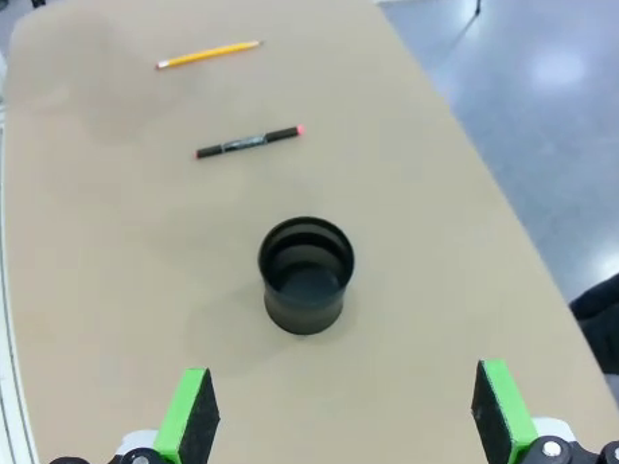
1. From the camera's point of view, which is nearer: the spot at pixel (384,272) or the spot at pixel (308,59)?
the spot at pixel (384,272)
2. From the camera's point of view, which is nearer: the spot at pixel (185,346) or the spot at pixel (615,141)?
the spot at pixel (185,346)
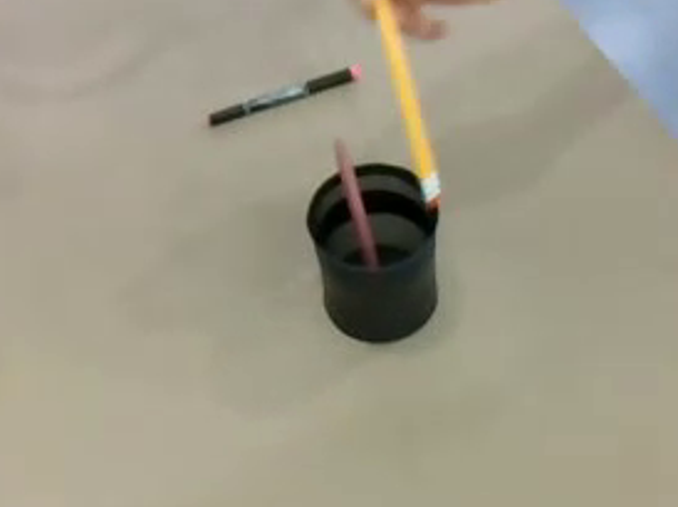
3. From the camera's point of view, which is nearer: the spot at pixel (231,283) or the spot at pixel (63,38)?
the spot at pixel (231,283)
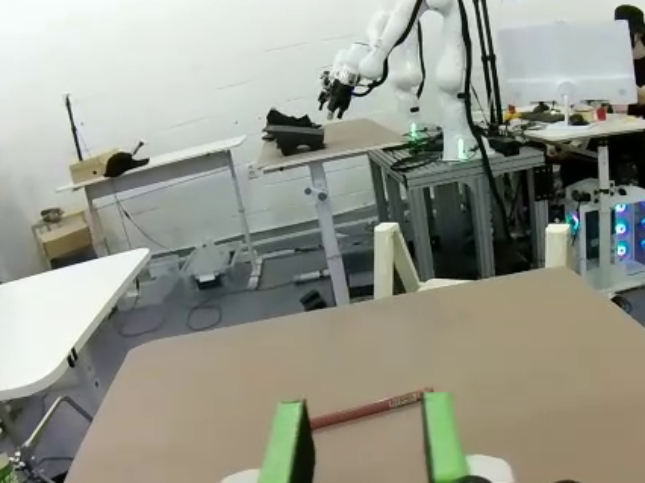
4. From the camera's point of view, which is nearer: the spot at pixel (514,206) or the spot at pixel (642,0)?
the spot at pixel (514,206)
